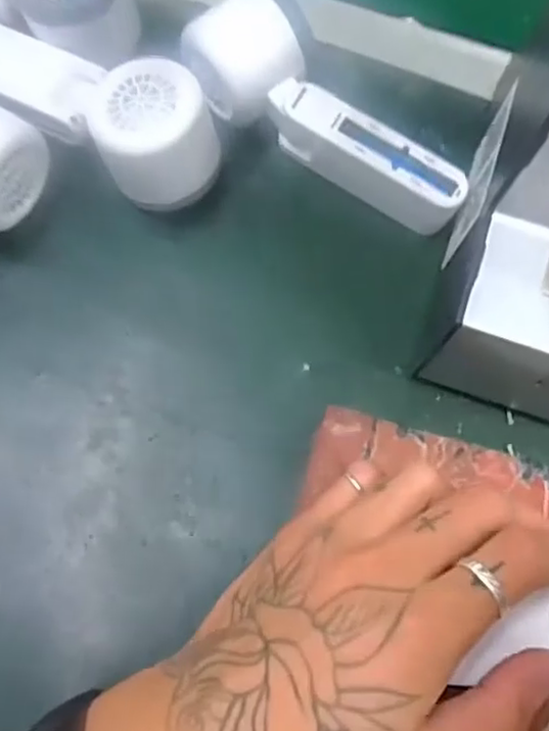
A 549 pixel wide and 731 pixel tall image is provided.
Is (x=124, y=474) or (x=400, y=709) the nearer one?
(x=400, y=709)

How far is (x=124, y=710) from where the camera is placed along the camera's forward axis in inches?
9.10

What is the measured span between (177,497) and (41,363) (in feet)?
0.319

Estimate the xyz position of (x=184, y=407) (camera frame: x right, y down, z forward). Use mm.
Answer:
(-45, 21, 334)

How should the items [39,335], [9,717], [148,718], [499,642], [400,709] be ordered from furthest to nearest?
[39,335], [9,717], [499,642], [148,718], [400,709]

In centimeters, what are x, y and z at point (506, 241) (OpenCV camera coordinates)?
(9.5, -5.1, 28.1)

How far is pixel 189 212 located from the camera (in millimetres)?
370

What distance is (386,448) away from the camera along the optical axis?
295 mm

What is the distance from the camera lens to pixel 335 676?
0.212 metres

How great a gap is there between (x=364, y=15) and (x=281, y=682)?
0.369 m

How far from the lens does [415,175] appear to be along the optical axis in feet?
1.106

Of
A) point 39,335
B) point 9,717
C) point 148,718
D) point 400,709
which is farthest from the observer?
point 39,335

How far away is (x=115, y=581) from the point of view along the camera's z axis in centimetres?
30.9

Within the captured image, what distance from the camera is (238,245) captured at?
36.2 cm

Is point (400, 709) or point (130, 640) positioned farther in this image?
point (130, 640)

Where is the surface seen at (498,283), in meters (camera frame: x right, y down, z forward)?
(0.091, -0.033, 0.278)

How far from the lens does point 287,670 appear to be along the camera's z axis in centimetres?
21.9

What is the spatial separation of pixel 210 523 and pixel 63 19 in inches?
10.53

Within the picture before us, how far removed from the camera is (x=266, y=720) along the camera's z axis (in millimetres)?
214

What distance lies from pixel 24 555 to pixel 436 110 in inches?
12.57

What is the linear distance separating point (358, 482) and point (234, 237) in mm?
160

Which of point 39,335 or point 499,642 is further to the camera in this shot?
point 39,335

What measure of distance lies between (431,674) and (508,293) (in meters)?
0.150
